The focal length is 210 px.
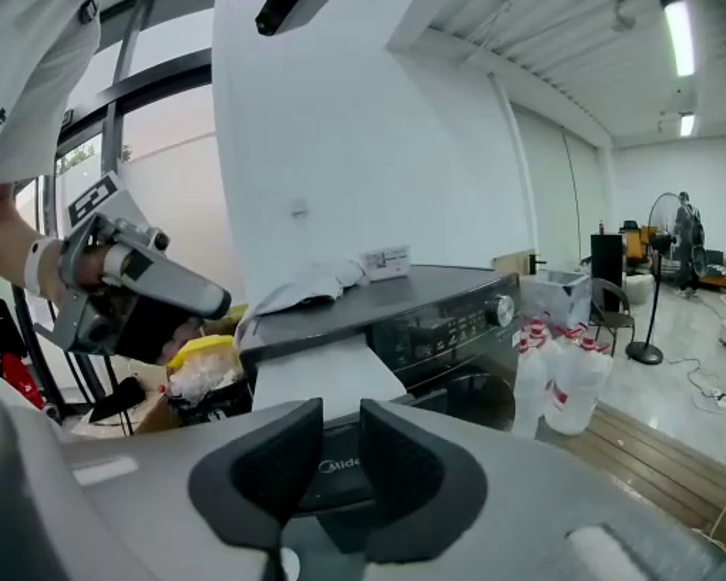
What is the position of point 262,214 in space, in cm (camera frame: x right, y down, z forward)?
(-51.8, -40.5, 102.7)

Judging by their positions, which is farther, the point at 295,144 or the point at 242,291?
the point at 242,291

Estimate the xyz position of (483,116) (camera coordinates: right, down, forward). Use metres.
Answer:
(1.031, -1.435, 1.429)

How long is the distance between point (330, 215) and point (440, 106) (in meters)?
1.203

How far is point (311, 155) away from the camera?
1061mm

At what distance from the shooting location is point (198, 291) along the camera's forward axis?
0.405 ft

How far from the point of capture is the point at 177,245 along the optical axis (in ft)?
3.668

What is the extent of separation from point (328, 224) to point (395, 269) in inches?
25.80

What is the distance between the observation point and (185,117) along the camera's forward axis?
0.985 metres

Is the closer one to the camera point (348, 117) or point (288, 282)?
point (288, 282)

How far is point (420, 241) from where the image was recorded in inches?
52.65

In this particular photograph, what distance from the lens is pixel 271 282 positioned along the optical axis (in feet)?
3.590

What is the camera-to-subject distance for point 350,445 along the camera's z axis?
165 mm

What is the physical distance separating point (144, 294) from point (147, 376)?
1200 mm

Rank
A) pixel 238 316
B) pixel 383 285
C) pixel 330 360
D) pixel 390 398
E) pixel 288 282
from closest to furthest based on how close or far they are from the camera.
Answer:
pixel 390 398
pixel 330 360
pixel 288 282
pixel 383 285
pixel 238 316

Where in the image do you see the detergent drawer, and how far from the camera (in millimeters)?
(315, 369), 280 millimeters

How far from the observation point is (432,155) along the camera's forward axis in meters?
1.295

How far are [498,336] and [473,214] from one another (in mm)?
1303

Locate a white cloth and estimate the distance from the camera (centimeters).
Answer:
(309, 285), 47.7 centimeters
